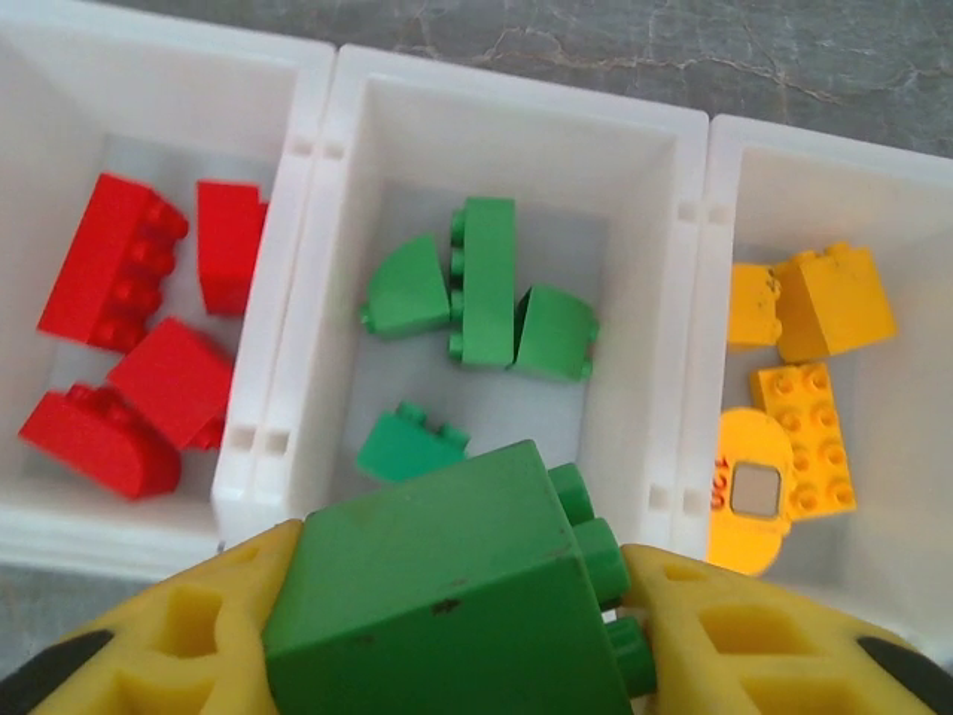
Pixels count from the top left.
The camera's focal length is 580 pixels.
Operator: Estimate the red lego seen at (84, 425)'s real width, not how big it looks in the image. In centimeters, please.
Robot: roughly 2.6 centimeters
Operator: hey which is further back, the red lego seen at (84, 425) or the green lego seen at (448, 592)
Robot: the red lego
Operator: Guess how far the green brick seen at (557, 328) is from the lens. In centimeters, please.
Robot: roughly 22.5 centimeters
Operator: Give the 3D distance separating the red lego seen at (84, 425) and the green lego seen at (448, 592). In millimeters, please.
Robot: roughly 196 millimeters
